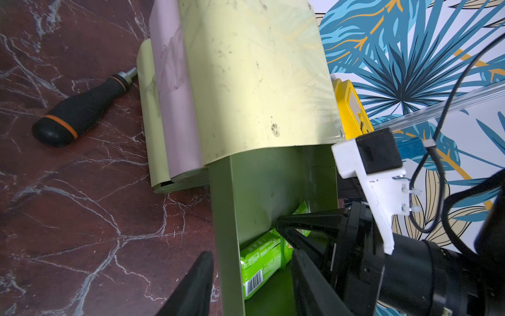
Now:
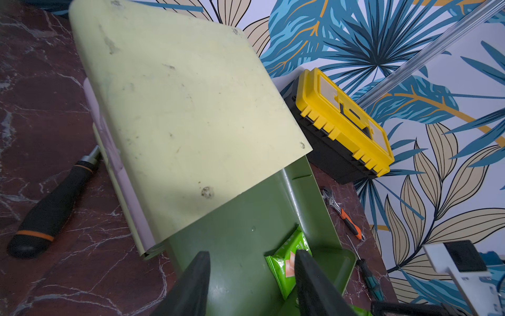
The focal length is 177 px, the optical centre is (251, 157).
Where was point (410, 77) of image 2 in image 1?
[425, 122]
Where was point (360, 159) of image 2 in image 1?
hidden
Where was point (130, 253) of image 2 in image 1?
[140, 182]
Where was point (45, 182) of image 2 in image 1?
[78, 82]
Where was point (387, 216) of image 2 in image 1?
hidden
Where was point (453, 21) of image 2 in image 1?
[480, 85]
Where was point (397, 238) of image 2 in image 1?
hidden
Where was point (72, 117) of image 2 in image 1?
[116, 30]
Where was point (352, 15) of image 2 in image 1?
[398, 43]
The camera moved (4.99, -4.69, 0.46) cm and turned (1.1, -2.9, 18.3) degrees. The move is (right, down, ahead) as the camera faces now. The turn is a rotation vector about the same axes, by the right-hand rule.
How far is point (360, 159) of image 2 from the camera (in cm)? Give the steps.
Same point in image 1: hidden, so can't triangulate
Depth by eye ≈ 51.1 cm
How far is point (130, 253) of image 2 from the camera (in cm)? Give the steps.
Same point in image 1: (140, 182)
Lens distortion: small, but non-square pixels can throw off triangulation
Depth by eye ≈ 26.3 cm
